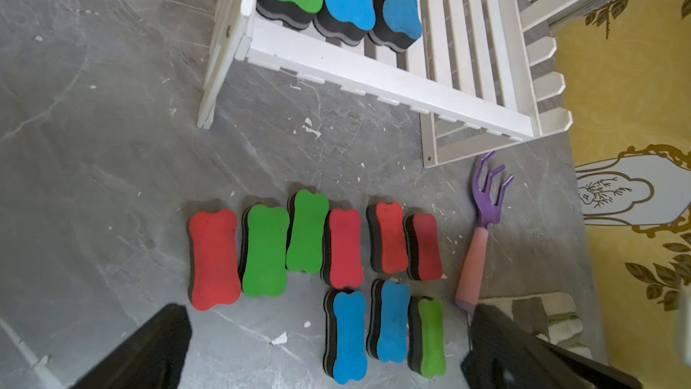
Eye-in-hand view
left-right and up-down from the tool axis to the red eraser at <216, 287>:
8.6 centimeters left / 11.2 centimeters down.
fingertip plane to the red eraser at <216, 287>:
10.7 centimeters.
